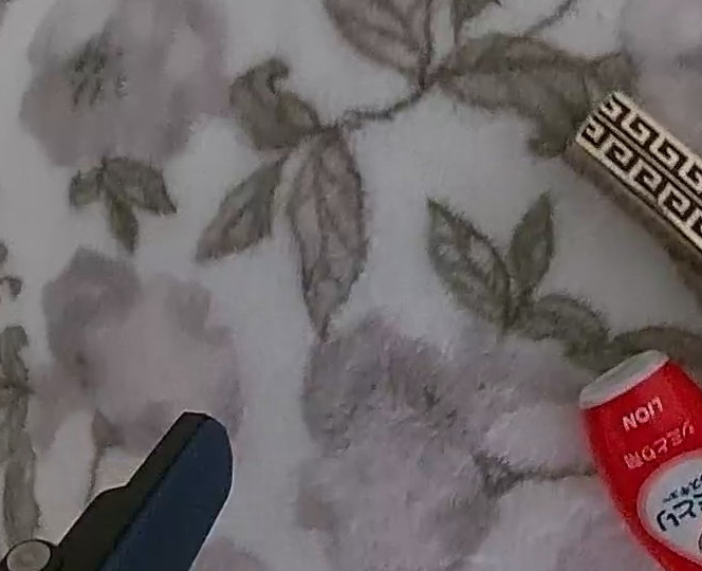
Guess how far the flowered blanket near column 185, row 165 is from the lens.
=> ~0.159 m
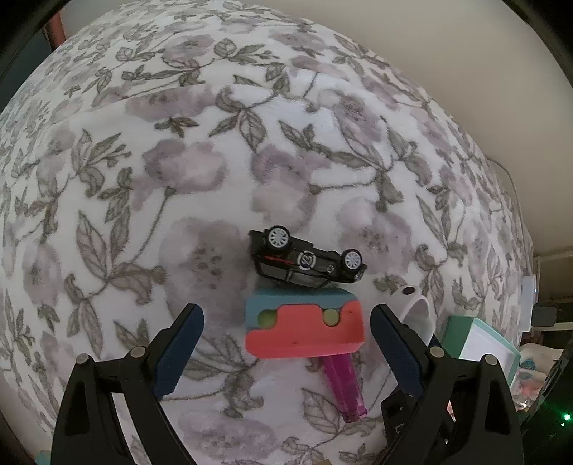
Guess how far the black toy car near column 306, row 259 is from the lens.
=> ~0.117 m
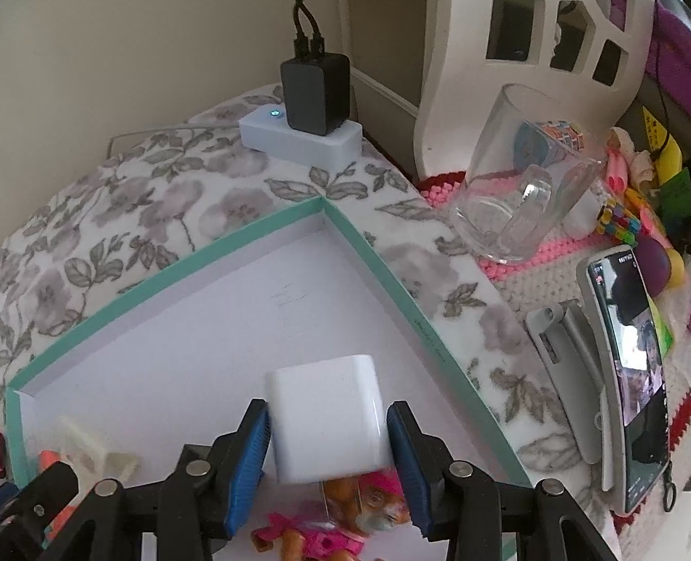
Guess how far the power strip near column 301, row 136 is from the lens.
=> ~0.255 m
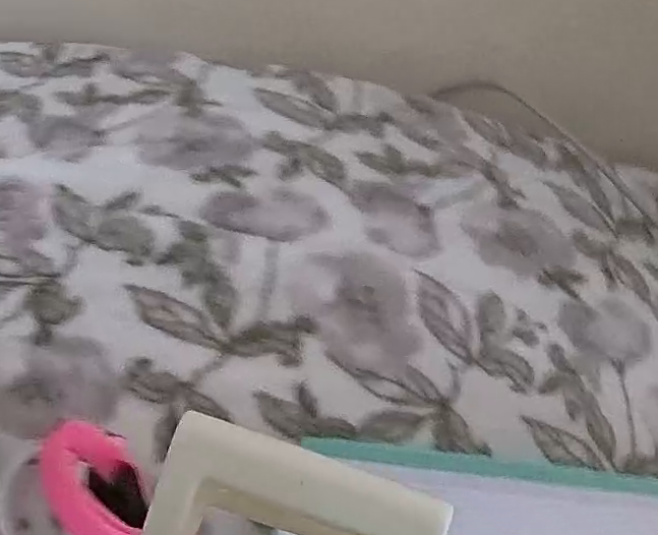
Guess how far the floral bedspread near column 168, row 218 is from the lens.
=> ~0.344 m
